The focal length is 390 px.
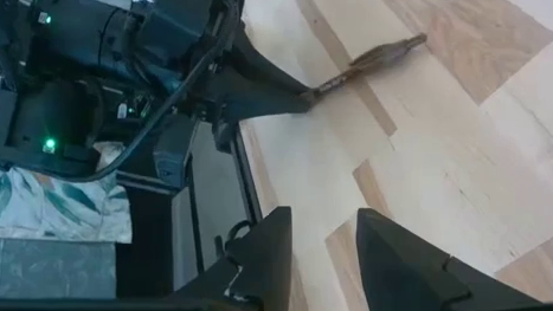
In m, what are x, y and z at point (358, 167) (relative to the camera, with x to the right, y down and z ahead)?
(0.055, 0.008, 0.257)

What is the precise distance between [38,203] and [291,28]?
6.708ft

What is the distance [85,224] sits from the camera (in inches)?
80.56

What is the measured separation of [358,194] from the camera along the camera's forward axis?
0.250m

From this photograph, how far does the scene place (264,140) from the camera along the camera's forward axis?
36.0 centimetres

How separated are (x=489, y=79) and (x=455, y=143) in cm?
3.8

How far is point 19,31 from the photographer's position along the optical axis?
0.822 ft

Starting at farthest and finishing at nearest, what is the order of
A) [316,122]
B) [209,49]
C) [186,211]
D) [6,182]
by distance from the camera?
1. [186,211]
2. [6,182]
3. [316,122]
4. [209,49]

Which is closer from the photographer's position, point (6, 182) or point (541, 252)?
point (541, 252)

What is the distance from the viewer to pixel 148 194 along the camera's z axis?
2.445m

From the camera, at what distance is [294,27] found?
0.373 metres

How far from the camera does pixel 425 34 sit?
240 mm

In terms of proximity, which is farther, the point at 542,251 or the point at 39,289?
the point at 39,289

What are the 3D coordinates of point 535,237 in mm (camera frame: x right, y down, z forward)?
(113, 35, 162)

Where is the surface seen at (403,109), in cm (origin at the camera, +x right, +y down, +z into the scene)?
(8.0, -2.9, 24.0)

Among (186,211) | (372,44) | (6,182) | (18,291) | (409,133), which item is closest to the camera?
(409,133)

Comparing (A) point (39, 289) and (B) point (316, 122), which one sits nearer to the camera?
(B) point (316, 122)

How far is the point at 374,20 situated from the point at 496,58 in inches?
4.20

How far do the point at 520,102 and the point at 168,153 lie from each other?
20.0cm

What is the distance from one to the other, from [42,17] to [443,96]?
263mm

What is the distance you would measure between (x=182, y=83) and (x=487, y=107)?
0.183 m

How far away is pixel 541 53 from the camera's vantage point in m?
0.180

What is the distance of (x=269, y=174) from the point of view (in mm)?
340
